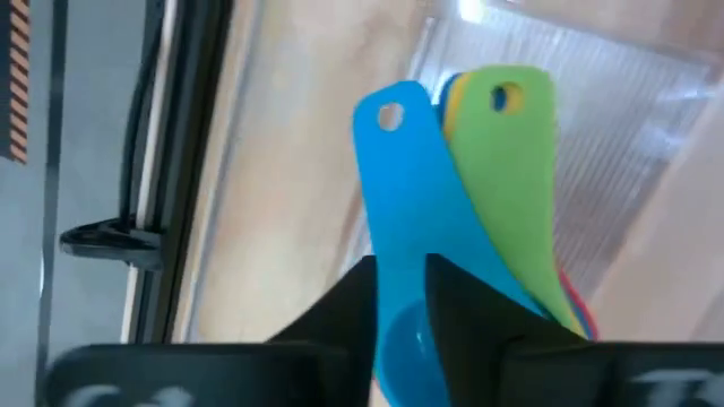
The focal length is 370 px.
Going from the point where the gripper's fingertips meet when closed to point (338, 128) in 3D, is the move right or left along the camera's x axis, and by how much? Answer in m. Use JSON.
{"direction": "left", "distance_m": 0.024}

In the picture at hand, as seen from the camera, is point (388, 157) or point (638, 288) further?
point (638, 288)

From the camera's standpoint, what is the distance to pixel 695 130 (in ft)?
0.480

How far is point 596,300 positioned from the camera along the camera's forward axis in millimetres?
171

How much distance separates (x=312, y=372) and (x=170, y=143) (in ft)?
0.699

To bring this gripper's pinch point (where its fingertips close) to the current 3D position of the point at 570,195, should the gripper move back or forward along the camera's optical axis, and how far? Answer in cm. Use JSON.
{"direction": "forward", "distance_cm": 5.6}

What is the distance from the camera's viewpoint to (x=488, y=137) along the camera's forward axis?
4.32 inches

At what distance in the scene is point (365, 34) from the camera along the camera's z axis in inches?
7.04

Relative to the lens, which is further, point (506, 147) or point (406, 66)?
point (406, 66)

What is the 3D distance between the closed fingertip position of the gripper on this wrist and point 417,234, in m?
0.012

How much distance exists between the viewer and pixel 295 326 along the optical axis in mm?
65

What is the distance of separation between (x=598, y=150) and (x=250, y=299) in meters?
0.209

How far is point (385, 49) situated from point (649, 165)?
0.420 feet

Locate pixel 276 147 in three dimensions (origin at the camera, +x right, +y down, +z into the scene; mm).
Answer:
(-50, -34, 207)

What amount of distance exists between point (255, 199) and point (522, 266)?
0.158 m

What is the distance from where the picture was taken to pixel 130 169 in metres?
0.221

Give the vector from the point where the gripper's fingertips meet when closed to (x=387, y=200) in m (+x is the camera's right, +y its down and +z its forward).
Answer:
(-0.003, -0.021, 0.004)

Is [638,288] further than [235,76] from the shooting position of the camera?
No

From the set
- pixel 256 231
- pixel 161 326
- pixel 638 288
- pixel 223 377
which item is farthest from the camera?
pixel 161 326

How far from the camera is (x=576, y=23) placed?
0.151 meters

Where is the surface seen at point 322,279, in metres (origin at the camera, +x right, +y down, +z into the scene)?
(-0.025, 0.042, 0.216)

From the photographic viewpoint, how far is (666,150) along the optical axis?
15.1 cm

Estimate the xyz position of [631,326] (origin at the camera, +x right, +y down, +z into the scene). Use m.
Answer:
(0.124, 0.055, 0.169)

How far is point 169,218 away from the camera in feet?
0.726

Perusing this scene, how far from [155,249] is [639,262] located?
0.847 ft

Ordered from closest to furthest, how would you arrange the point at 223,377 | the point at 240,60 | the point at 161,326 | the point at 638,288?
1. the point at 223,377
2. the point at 638,288
3. the point at 240,60
4. the point at 161,326

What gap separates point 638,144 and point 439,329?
13.0cm
